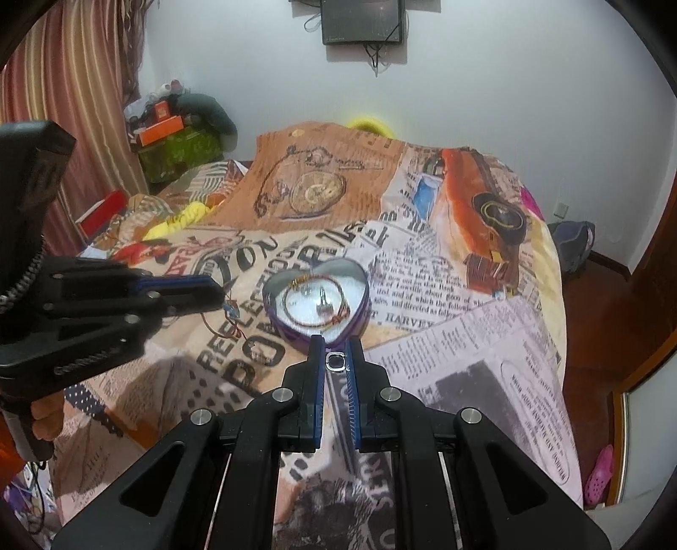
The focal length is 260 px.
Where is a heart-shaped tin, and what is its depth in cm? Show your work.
Pixel: (325, 300)
Edges: (270, 319), (368, 297)
Size in the image = sqrt((368 - 270)**2 + (319 - 297)**2) = 100 px
Physical size ~ 9.2 cm
Depth = focal length * physical size / size in the image = 260 * 9.2 / 100 = 23.9 cm
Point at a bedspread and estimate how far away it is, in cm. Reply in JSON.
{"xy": [440, 276], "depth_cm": 28.4}
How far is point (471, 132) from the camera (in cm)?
104.3
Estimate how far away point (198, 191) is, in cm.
96.2
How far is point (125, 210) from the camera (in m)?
0.828
